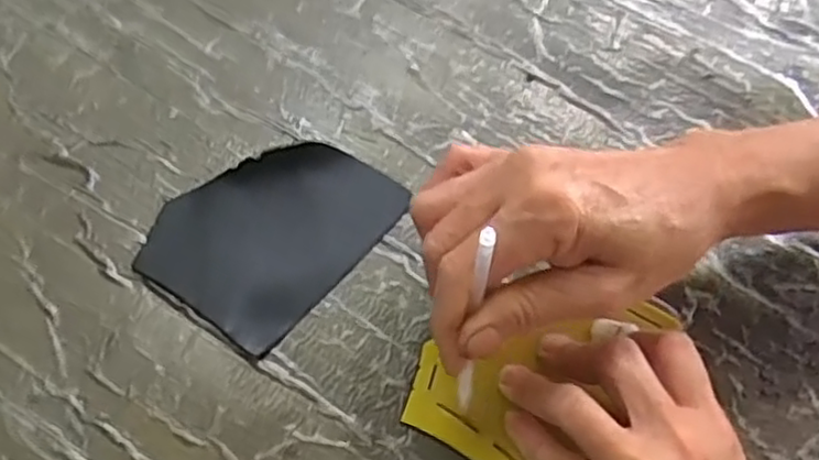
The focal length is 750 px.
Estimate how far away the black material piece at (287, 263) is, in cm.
36.0
